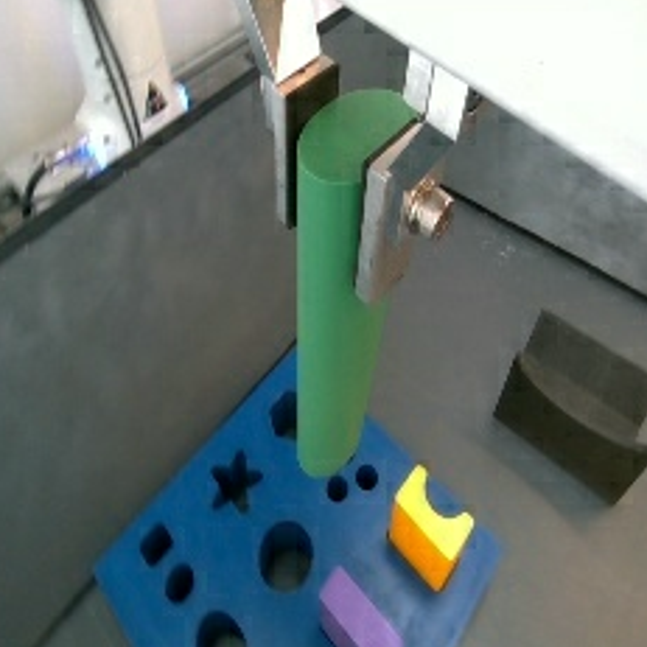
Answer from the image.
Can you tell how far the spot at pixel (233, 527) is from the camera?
It's about 35.4 centimetres away.
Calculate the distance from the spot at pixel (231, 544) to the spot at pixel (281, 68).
~29.6 centimetres
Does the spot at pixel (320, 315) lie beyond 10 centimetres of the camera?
Yes
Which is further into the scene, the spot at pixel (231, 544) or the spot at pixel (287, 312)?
Farther: the spot at pixel (287, 312)
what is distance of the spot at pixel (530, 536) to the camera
Depth: 39.8 centimetres.
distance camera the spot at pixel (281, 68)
12.9 centimetres.
